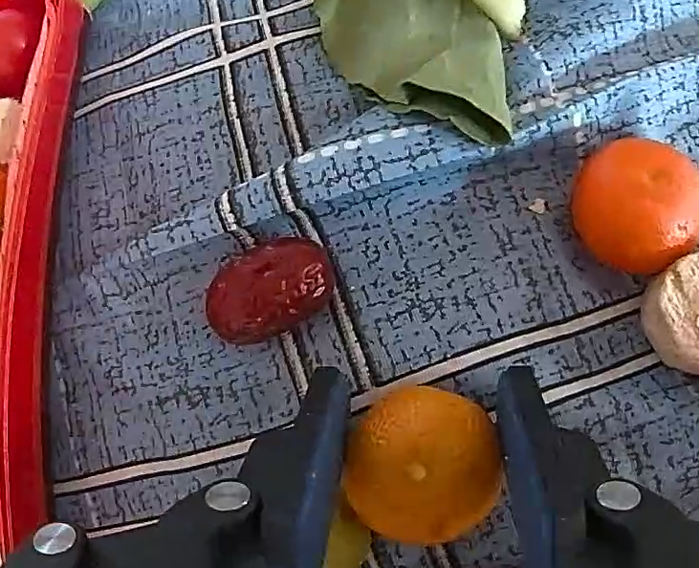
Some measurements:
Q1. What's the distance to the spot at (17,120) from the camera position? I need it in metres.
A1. 0.148 m

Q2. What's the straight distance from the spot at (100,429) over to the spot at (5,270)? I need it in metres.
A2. 0.048 m

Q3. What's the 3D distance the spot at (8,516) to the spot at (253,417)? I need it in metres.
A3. 0.067 m

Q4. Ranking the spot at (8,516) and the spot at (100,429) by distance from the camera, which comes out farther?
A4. The spot at (100,429)

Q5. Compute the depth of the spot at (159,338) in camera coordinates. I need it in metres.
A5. 0.148 m

